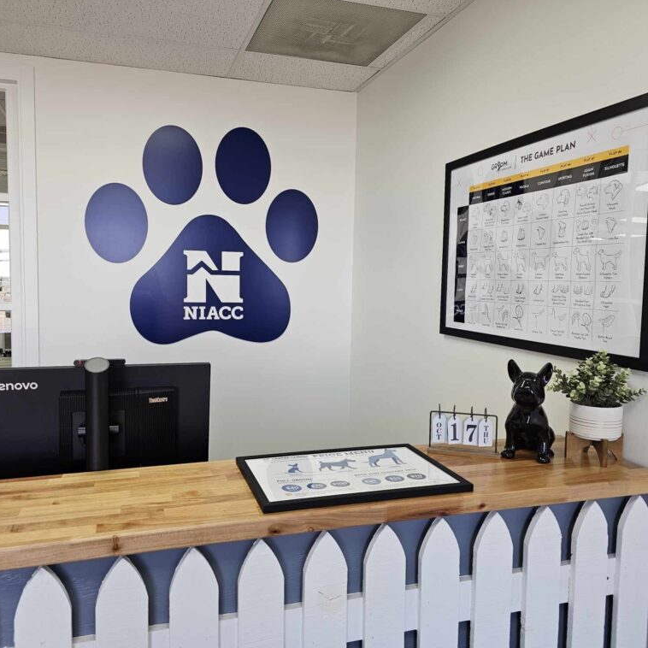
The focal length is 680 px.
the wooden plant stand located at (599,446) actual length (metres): 0.12
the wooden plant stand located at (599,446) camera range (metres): 1.39
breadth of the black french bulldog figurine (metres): 0.08
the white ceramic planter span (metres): 0.10
